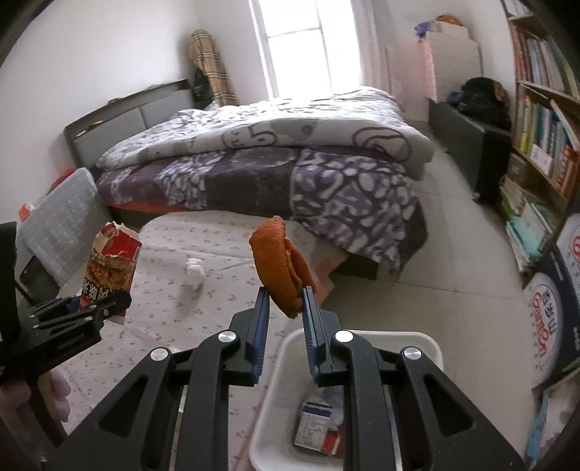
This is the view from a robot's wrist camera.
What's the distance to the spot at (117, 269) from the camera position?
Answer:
0.164 m.
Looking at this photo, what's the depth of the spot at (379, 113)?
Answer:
That's 0.713 m.
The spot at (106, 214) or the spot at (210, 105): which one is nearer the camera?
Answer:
The spot at (106, 214) is closest.
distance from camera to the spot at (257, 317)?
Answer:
The camera is 0.091 m from the spot at (257, 317).
